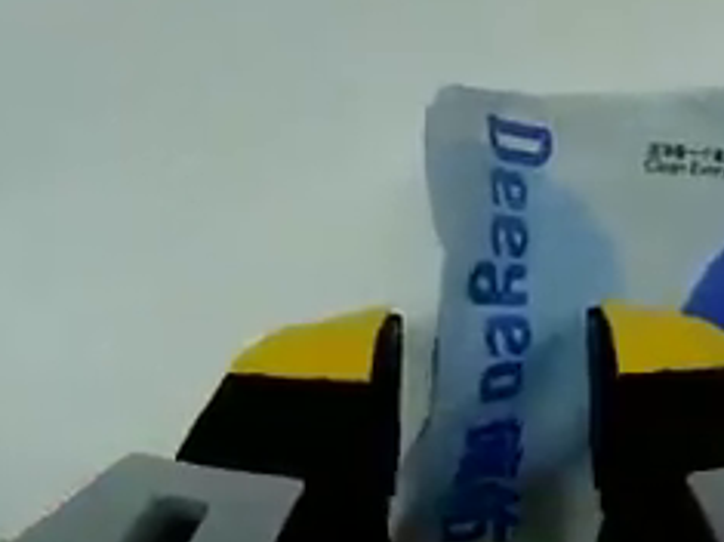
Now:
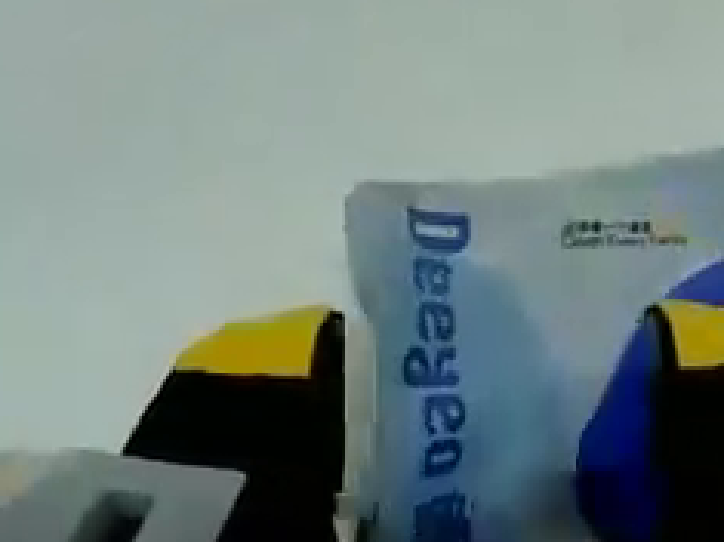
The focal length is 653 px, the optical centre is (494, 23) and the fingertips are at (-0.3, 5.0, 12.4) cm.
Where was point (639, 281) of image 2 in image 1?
[717, 214]
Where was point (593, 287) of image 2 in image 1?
[671, 214]
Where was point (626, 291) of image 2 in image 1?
[703, 222]
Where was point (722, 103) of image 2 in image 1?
out of view
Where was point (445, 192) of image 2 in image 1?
[528, 103]
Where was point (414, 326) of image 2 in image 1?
[486, 240]
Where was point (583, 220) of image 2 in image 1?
[668, 143]
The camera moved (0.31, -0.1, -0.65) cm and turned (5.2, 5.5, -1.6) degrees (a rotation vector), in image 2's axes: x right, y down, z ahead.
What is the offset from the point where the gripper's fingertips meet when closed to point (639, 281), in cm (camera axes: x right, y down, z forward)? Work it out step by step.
Match in image 1: (717, 214)
Lens distortion: too large to triangulate
Depth ≈ 13.6 cm
Right of the camera ≈ 3.3 cm
Down from the camera ≈ 5.8 cm
From the fingertips = (right, down, depth) − fingertips = (3.3, 5.8, 13.6) − (-0.3, 5.0, 12.4) = (3.6, 0.8, 1.2) cm
Between the fingers? maybe
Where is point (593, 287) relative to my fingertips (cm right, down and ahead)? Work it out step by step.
Match in image 1: (671, 214)
Lens distortion: too large to triangulate
Depth ≈ 13.4 cm
Right of the camera ≈ 2.2 cm
Down from the camera ≈ 5.8 cm
From the fingertips = (right, down, depth) − fingertips = (2.2, 5.8, 13.4) − (-0.3, 5.0, 12.4) = (2.5, 0.8, 1.0) cm
Between the fingers? maybe
